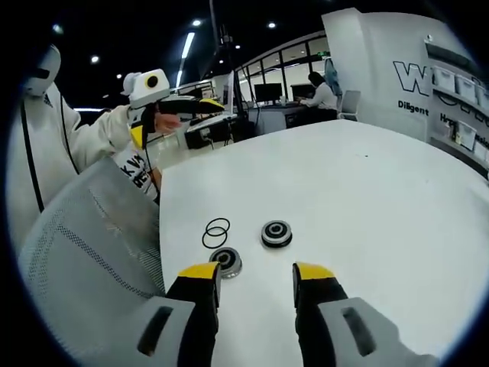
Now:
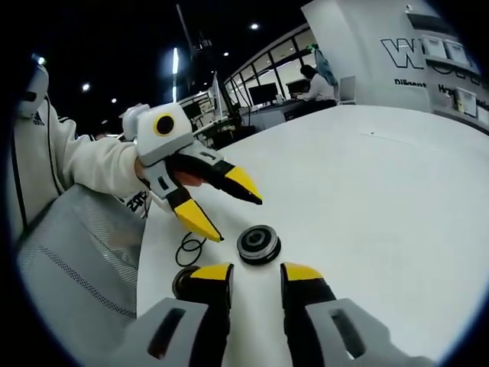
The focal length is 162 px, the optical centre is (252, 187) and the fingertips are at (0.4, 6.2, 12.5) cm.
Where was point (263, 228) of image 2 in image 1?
[281, 223]
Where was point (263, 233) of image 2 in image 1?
[282, 226]
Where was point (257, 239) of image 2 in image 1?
[277, 230]
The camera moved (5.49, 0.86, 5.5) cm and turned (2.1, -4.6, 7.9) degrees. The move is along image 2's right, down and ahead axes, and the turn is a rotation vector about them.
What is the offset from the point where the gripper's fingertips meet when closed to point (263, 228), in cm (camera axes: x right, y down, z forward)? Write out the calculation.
Match in image 1: (281, 223)
Lens distortion: small
Corrected for the turn = (281, 223) rotated by (-2.1, 4.6, -7.9) degrees = (300, 225)
Parallax in x = 300 - 263 = 37 px
Pixels from centre = 300 - 252 = 48 px
Depth = (focal length * move right - pixels from centre * move ahead) / parallax = (162 * 5.49 - 48 * 5.5) / 37 = (889.38 - 264) / 37 = 625.38 / 37 = 16.9 cm
Right of the camera = (x - centre x) * depth / focal length = (263 - 252) * 16.9 / 162 = 1.1 cm
Down from the camera = (y - centre y) * depth / focal length = (228 - 187) * 16.9 / 162 = 4.3 cm
From the fingertips = (right, down, depth) - fingertips = (1.1, 4.3, 16.9) - (0.4, 6.2, 12.5) = (0.7, -1.9, 4.4) cm
Between the fingers? no
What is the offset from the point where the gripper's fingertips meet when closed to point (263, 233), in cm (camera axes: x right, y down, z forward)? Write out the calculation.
Match in image 1: (282, 226)
Lens distortion: small
Corrected for the turn = (282, 226) rotated by (-2.1, 4.6, -7.9) degrees = (302, 228)
Parallax in x = 302 - 263 = 39 px
Pixels from centre = 302 - 252 = 50 px
Depth = (focal length * move right - pixels from centre * move ahead) / parallax = (162 * 5.49 - 50 * 5.5) / 39 = (889.38 - 275) / 39 = 614.38 / 39 = 15.8 cm
Right of the camera = (x - centre x) * depth / focal length = (263 - 252) * 15.8 / 162 = 1.1 cm
Down from the camera = (y - centre y) * depth / focal length = (233 - 187) * 15.8 / 162 = 4.5 cm
From the fingertips = (right, down, depth) - fingertips = (1.1, 4.5, 15.8) - (0.4, 6.2, 12.5) = (0.7, -1.7, 3.3) cm
Between the fingers? no
